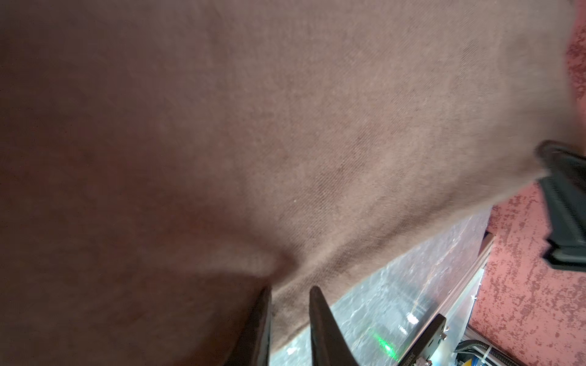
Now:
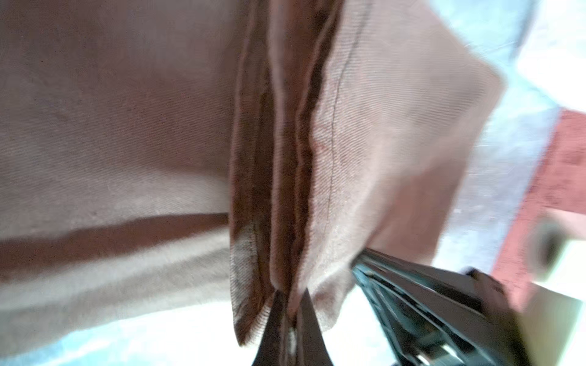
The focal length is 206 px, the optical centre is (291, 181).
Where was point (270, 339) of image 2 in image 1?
on the gripper
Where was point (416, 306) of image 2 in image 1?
moved
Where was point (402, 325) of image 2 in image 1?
moved
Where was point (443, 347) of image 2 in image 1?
out of view
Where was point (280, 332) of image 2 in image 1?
on the gripper
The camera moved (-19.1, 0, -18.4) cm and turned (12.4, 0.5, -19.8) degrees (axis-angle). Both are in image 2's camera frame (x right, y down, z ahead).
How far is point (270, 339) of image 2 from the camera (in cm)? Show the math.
Same point in image 1: it moves with the camera, so can't triangulate
Depth by eye ≈ 6.5 cm
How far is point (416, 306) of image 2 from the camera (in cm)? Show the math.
Same point in image 1: it moved, so can't triangulate
Depth by eye ≈ 14.5 cm
